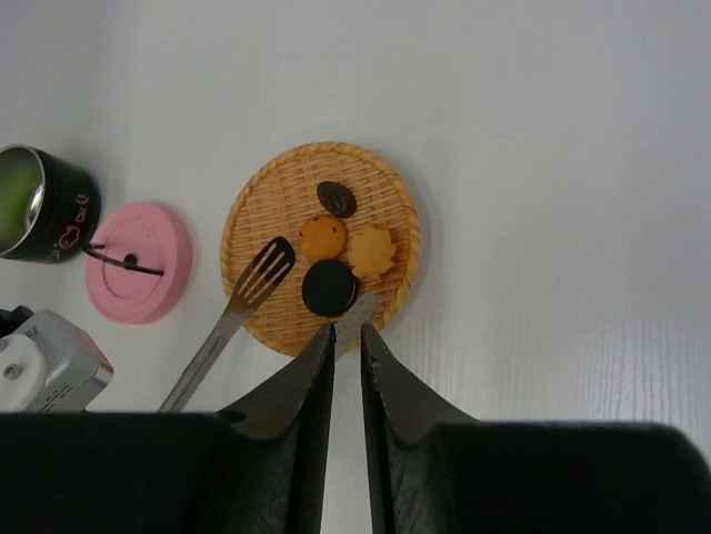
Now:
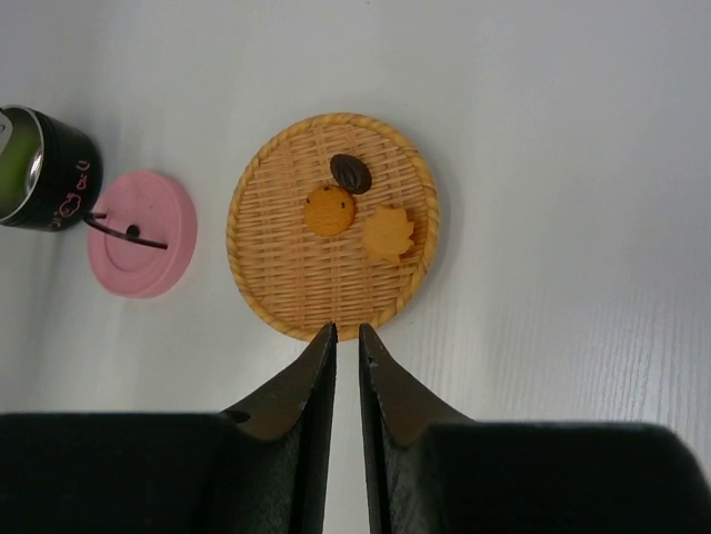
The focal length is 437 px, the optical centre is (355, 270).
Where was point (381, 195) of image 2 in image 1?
[366, 216]
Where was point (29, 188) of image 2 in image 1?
[29, 222]
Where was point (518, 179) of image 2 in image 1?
[492, 197]
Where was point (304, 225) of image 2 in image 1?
[295, 247]
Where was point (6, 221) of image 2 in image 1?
[7, 255]
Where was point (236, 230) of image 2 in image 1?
[229, 255]
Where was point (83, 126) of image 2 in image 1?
[82, 162]
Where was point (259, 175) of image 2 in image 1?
[250, 202]
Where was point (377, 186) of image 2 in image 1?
[361, 208]
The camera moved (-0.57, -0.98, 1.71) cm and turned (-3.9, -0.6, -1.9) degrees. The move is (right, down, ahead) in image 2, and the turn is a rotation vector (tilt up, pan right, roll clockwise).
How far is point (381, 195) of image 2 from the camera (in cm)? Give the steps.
Same point in image 1: (366, 216)
Lens distortion: small
Corrected for the turn = (366, 216) rotated by (3.9, 0.6, 1.9) degrees = (373, 186)
Parallax in y = 186 - 195 = -9 px, too small to triangulate
Depth: about 33.2 cm
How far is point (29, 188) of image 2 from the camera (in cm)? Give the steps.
Same point in image 1: (29, 222)
Lens distortion: small
Corrected for the turn = (29, 222) rotated by (3.9, 0.6, 1.9) degrees = (35, 181)
Parallax in y = 181 - 188 = -7 px, too small to triangulate
Depth: about 47.7 cm
